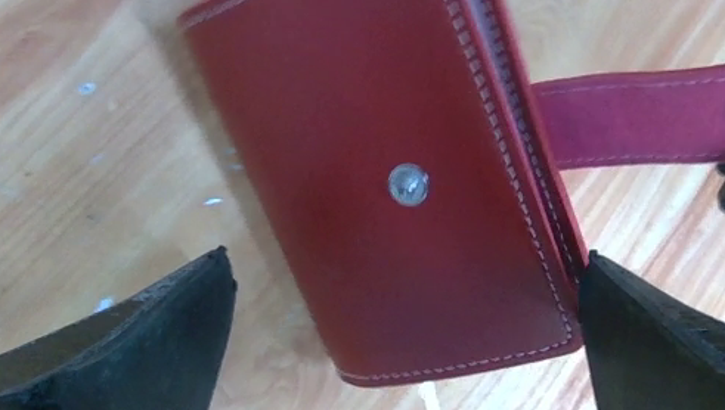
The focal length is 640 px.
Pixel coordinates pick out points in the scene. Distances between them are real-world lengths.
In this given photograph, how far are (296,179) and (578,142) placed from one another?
0.212ft

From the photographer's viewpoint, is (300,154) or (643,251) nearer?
(300,154)

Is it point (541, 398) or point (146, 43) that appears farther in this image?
point (541, 398)

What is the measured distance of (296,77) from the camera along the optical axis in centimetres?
14.0

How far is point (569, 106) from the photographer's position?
0.415ft

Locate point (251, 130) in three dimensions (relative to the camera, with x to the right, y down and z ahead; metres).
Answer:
(-0.026, -0.017, 0.151)

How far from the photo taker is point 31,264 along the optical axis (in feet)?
0.503

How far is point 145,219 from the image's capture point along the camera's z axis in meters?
0.163

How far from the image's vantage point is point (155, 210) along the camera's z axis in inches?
6.45

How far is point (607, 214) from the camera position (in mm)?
232

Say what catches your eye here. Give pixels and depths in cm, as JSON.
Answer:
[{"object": "maroon card holder", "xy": [387, 149], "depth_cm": 13.9}]

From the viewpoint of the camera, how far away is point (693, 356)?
8.7 cm

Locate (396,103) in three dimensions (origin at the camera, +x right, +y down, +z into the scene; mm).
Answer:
(7, -21, 134)

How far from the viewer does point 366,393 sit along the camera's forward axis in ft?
0.641

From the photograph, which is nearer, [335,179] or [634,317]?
[634,317]

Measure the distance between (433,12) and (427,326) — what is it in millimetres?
75

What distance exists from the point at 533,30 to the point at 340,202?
0.342 ft

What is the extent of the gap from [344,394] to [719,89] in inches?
5.26
